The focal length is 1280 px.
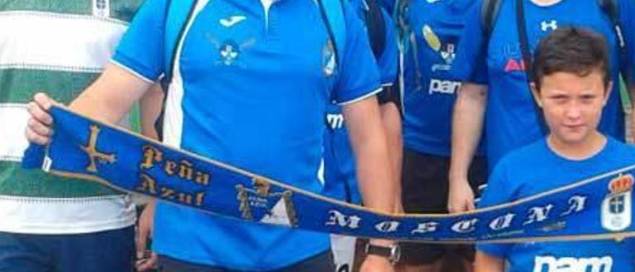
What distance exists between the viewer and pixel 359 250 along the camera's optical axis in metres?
5.52

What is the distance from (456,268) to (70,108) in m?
2.25

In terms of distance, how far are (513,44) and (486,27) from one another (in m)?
0.15

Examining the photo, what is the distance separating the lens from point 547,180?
132 inches

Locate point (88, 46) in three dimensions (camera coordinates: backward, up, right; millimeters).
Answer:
(-3493, 242, -618)

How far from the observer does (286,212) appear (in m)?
3.24

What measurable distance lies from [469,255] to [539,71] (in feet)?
4.94

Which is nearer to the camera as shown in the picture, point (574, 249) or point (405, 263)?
point (574, 249)

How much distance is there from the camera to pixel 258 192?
3.19 metres

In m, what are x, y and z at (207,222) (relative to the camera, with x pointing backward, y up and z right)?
(-3.29, -0.22, -0.28)

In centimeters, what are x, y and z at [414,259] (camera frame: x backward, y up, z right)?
(-488, -47, 37)

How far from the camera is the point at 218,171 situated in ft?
10.4

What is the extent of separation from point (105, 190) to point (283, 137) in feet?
2.03

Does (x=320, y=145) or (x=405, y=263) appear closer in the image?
(x=320, y=145)

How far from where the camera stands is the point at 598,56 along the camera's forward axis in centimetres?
333

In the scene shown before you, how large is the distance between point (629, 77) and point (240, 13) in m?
1.69

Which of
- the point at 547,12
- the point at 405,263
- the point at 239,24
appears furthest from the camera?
the point at 405,263

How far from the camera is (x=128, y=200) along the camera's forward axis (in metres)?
3.64

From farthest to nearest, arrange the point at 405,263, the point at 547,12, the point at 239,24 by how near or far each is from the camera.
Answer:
1. the point at 405,263
2. the point at 547,12
3. the point at 239,24

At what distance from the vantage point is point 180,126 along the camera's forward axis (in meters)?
3.26

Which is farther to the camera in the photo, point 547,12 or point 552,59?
point 547,12

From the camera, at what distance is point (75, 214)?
3548mm

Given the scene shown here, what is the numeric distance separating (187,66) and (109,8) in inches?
17.3
